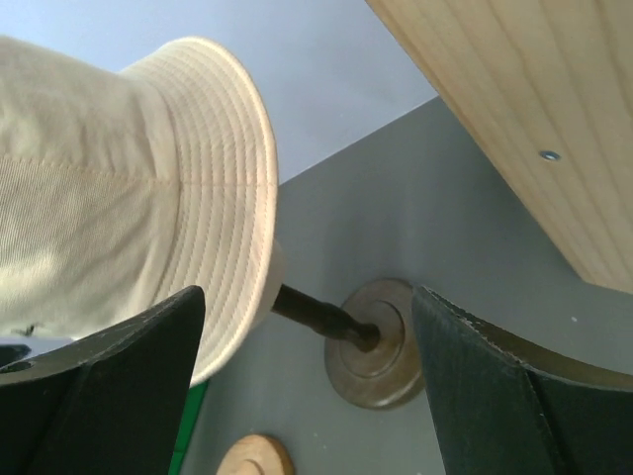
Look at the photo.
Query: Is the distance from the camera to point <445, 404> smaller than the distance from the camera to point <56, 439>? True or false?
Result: False.
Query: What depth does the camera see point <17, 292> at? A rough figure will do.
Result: 17 cm.
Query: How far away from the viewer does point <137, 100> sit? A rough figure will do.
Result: 21 cm.
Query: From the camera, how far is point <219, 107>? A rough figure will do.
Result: 23 cm.
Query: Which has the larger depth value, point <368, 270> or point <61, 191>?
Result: Point <368, 270>.
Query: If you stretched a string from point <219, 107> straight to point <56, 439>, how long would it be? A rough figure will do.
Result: 20 cm.
